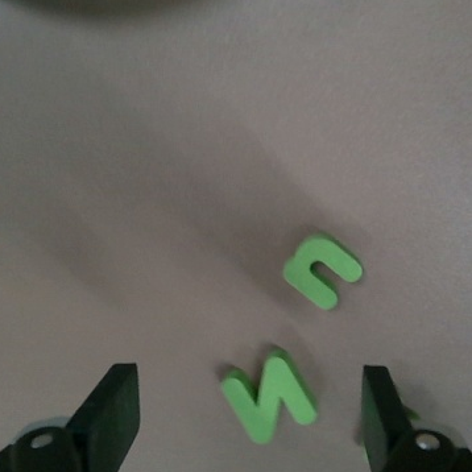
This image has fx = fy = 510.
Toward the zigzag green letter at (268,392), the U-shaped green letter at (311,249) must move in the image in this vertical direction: down.
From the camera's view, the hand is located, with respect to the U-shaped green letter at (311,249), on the left.
